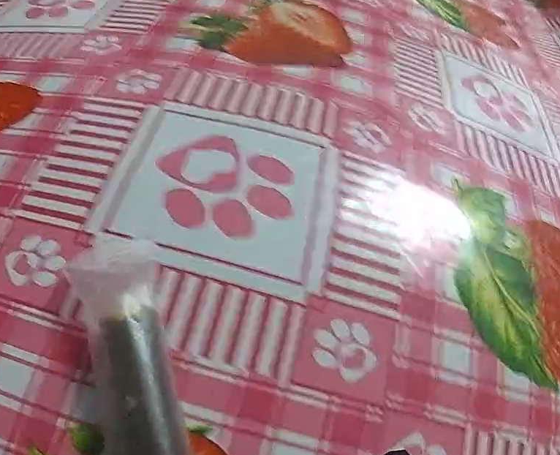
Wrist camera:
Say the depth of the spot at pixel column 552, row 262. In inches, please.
Around 6.4in.
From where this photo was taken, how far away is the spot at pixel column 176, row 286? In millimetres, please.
About 125mm.
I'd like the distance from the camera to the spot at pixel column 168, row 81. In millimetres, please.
It's roughly 179mm from the lens.
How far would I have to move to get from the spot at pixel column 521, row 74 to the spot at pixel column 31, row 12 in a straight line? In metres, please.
approx 0.296m
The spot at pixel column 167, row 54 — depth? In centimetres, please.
Approximately 19.1cm.
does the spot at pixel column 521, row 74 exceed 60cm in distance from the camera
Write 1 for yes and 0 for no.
0
